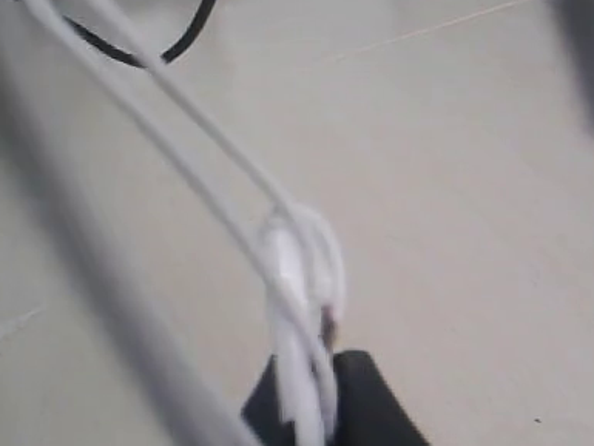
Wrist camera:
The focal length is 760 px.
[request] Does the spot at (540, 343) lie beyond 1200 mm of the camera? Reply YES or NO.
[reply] NO
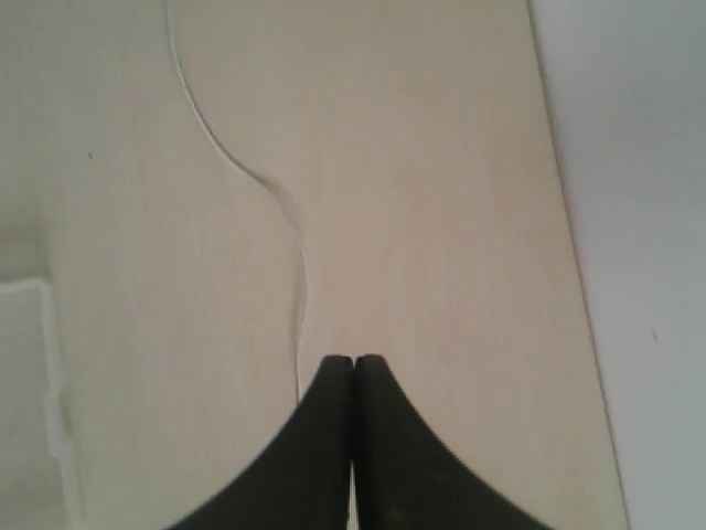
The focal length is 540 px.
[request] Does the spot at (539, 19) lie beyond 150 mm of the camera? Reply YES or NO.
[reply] YES
